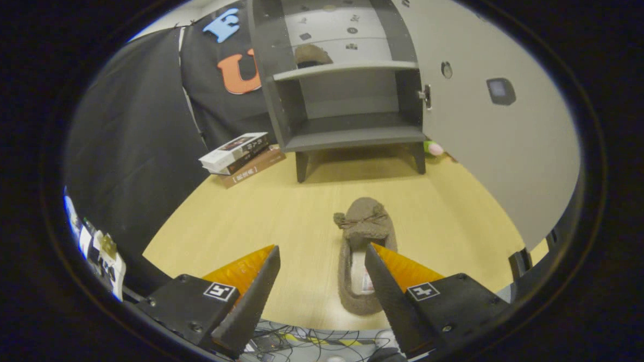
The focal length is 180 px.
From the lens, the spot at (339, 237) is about 31.7 centimeters away.
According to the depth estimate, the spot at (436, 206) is 32.9 centimeters from the camera.
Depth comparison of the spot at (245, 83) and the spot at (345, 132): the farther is the spot at (245, 83).
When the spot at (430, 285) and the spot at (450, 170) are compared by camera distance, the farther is the spot at (450, 170).
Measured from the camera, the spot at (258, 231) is 35.5 centimeters away.
